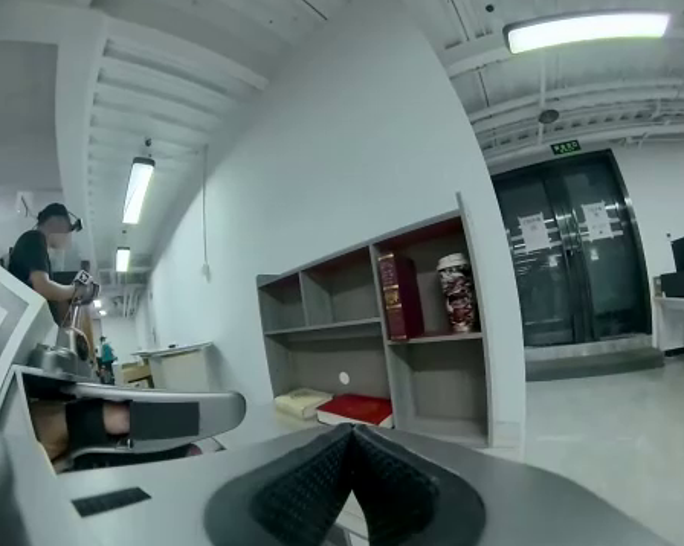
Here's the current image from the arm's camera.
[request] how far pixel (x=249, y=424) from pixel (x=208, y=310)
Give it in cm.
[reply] About 124.7 cm
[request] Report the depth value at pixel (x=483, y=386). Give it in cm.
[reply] About 50.7 cm
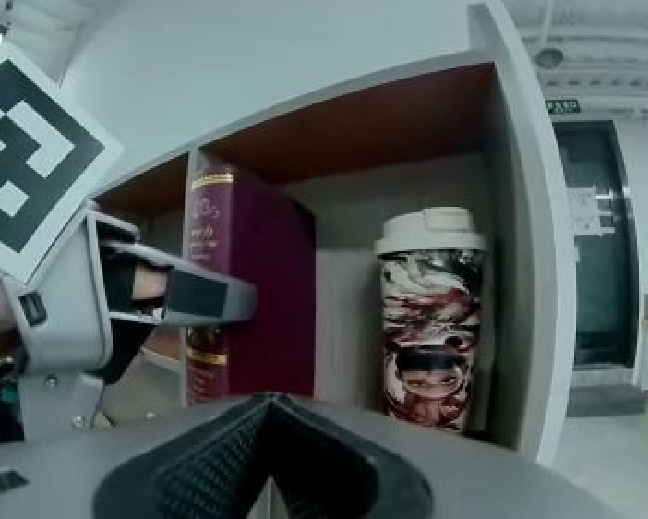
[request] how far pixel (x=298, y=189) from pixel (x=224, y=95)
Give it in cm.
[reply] About 26.3 cm
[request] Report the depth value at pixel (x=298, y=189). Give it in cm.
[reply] About 32.3 cm
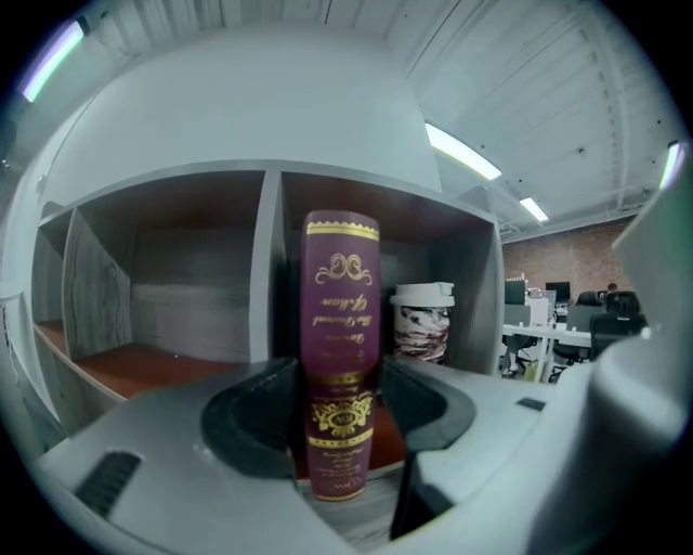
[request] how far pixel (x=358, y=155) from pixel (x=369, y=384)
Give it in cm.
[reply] About 36.3 cm
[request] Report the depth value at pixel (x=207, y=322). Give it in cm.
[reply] About 19.3 cm
